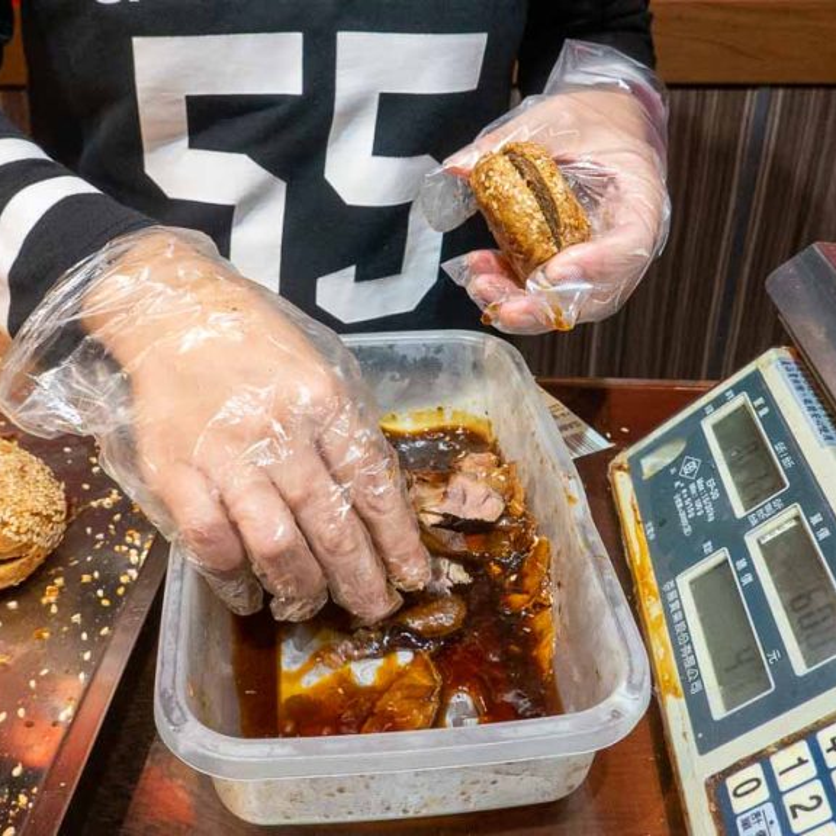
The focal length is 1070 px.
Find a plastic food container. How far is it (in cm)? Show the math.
Position in the image: (428, 752)
Edge pixels: (267, 823), (571, 462)
Size in the image = √((571 - 267)² + (823 - 462)²) = 472 px
Real size ≈ 17.2 cm
Depth = focal length × real size / size in the image = 1070 × 17.2 / 472 = 39.0 cm
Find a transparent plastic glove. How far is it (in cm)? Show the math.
Position in the image: (221, 424)
Edge pixels: (64, 279), (418, 588)
Size in the image = √((418 - 64)² + (588 - 279)²) = 470 px
Real size ≈ 18.1 cm
Depth = focal length × real size / size in the image = 1070 × 18.1 / 470 = 41.2 cm
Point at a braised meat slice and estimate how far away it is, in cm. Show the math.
Position in the image: (466, 494)
Edge pixels: (411, 500), (520, 485)
Size in the image = √((520 - 411)² + (500 - 485)²) = 110 px
Real size ≈ 5.0 cm
Depth = focal length × real size / size in the image = 1070 × 5.0 / 110 = 48.6 cm
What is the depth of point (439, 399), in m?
0.566
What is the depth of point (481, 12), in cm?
57.5
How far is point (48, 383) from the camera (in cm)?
42.7
